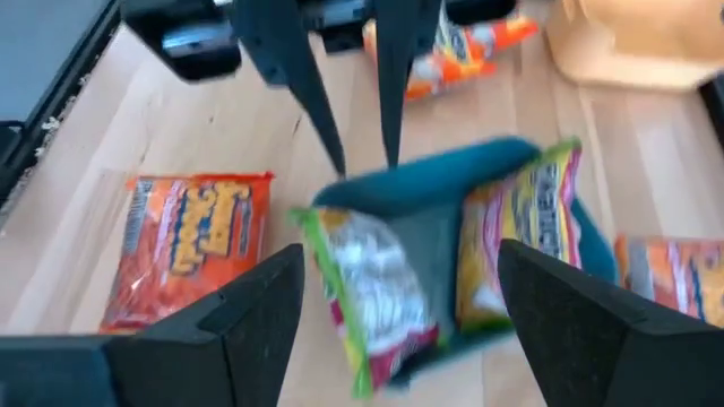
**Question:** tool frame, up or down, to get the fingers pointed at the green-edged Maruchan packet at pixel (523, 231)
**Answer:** down

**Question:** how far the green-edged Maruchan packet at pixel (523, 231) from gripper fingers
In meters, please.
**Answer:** 0.180 m

